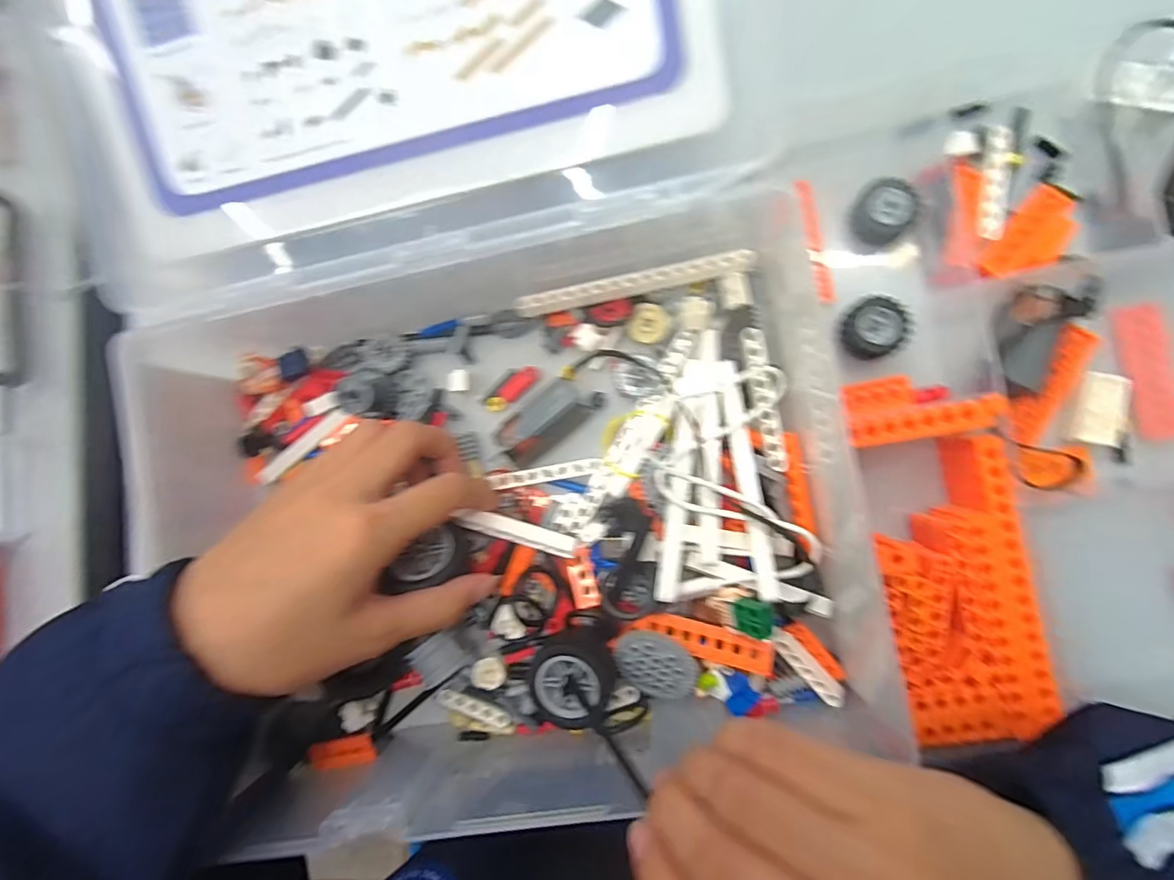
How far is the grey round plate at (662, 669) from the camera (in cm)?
25.9
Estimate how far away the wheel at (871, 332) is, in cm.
26.2
